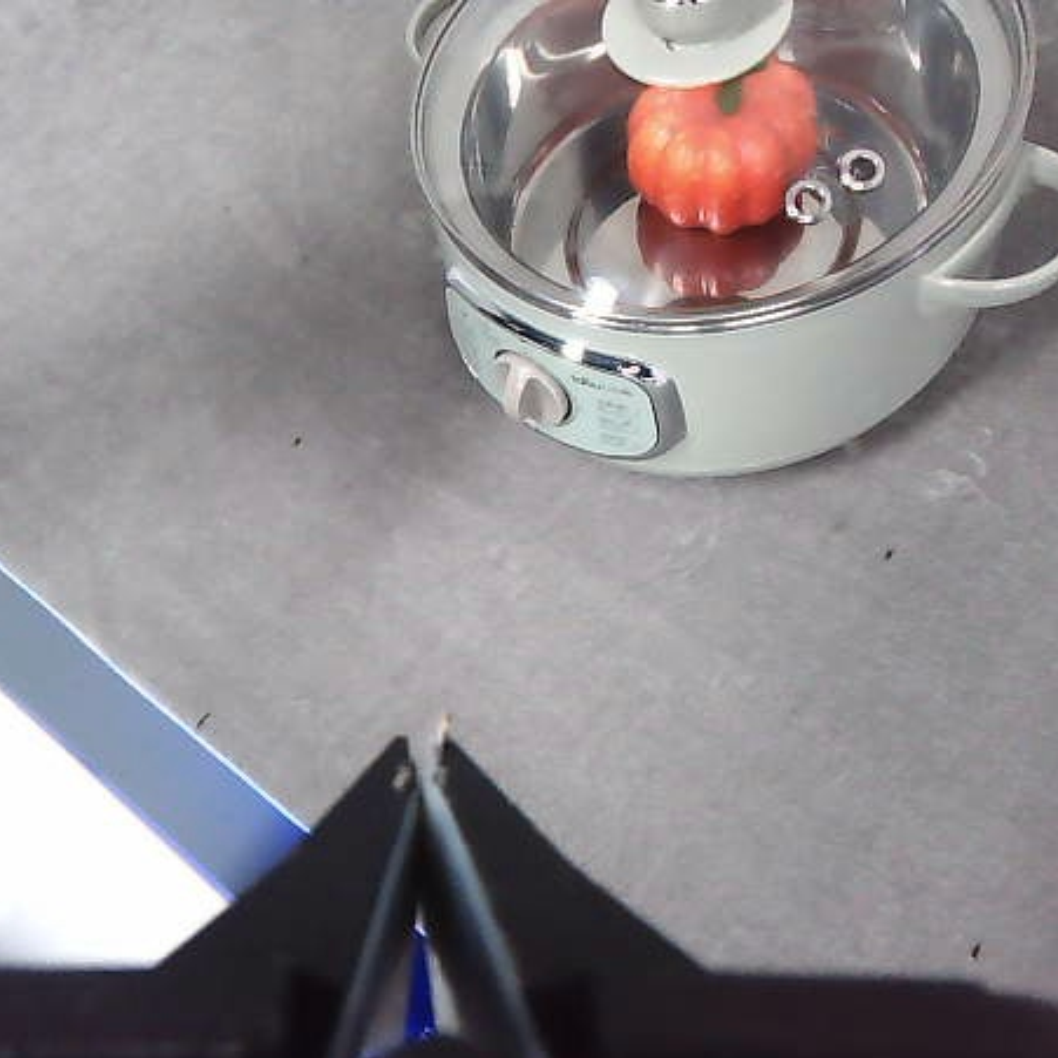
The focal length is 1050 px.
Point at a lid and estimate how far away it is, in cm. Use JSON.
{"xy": [864, 130], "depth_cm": 49.6}
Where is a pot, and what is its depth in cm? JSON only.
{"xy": [662, 350], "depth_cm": 40.0}
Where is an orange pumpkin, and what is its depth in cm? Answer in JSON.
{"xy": [719, 153], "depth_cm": 45.8}
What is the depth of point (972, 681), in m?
0.444
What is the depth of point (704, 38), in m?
0.394
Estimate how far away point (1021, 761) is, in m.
0.427
